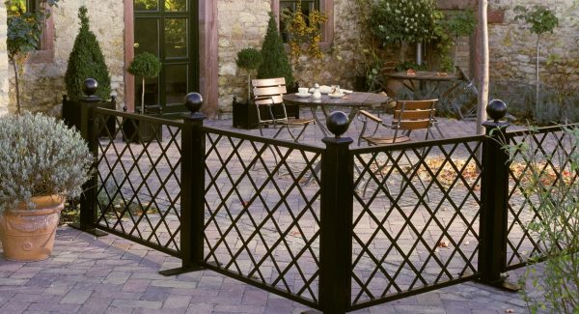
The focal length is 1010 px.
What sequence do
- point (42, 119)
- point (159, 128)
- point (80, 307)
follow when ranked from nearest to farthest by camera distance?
point (80, 307), point (42, 119), point (159, 128)

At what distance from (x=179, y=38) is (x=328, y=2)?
252cm

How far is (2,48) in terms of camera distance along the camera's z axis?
632 cm

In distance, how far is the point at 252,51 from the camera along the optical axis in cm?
1261

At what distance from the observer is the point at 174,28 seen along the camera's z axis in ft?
41.3

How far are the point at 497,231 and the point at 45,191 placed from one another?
252 centimetres

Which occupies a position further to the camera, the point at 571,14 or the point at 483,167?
the point at 571,14

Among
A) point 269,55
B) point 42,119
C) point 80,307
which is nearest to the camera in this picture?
point 80,307

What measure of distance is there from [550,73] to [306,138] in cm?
456

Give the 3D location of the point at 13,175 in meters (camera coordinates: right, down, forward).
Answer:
(-1.52, 0.10, 5.53)

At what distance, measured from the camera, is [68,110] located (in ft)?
35.3

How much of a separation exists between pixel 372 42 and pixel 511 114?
266 centimetres

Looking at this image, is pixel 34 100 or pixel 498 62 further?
pixel 498 62

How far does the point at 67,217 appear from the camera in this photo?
690 cm

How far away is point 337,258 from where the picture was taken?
183 inches

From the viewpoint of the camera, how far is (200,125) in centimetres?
546

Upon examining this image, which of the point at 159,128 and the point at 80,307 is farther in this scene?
the point at 159,128

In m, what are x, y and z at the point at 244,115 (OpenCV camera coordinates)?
(-0.53, -0.49, 11.93)

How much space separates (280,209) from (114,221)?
4.29 ft

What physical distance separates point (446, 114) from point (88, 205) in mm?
7646

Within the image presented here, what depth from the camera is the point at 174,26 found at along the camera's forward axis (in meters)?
12.6

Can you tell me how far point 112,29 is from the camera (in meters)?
11.6

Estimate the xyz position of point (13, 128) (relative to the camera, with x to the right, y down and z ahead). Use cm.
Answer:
(-157, -16, 573)
